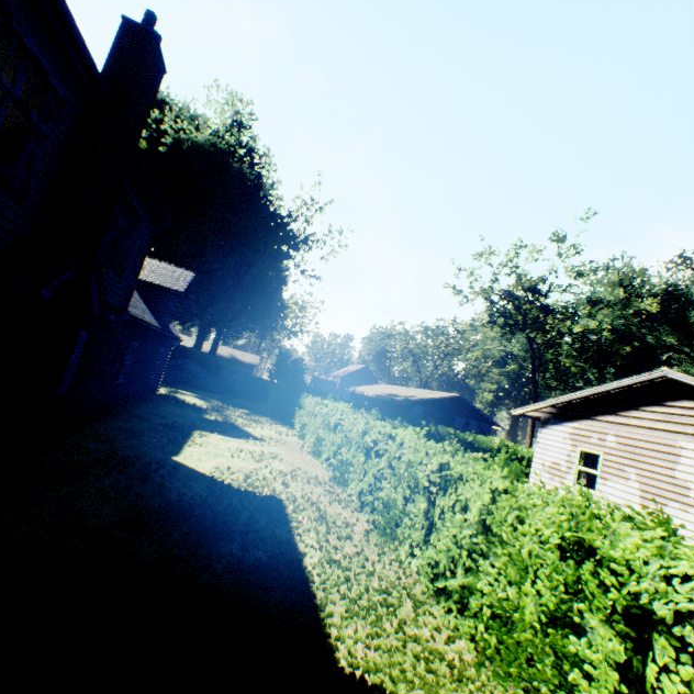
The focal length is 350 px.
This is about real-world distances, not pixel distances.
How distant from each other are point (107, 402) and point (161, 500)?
7749 millimetres

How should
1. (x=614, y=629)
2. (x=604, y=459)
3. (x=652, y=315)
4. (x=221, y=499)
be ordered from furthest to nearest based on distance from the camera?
(x=652, y=315)
(x=604, y=459)
(x=221, y=499)
(x=614, y=629)

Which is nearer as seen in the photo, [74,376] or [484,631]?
[484,631]

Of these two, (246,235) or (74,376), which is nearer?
(74,376)

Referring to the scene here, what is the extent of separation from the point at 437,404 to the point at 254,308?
3203 centimetres

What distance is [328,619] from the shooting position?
464 centimetres

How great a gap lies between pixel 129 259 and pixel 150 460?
606 cm

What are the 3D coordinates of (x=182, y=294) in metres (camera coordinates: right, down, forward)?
(-8.09, -2.57, 17.28)

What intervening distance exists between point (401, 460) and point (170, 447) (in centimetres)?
683

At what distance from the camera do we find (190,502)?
6.98m

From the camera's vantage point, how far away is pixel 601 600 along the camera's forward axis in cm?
358

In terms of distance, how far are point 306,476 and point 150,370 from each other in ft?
35.9

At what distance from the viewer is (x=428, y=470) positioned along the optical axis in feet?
23.9

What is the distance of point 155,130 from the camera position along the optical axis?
35.0 meters

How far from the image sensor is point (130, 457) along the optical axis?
27.6ft

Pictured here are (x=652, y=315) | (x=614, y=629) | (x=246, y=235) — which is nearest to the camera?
(x=614, y=629)

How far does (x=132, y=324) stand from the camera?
1267 centimetres

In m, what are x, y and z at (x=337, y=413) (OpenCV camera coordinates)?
(-0.38, 2.62, 13.85)

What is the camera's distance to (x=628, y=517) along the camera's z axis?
4842mm

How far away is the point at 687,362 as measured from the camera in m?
52.7

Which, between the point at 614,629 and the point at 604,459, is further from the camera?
the point at 604,459

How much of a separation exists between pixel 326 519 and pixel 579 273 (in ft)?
119

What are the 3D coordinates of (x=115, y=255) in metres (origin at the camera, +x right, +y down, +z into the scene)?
(-7.46, -2.95, 11.31)
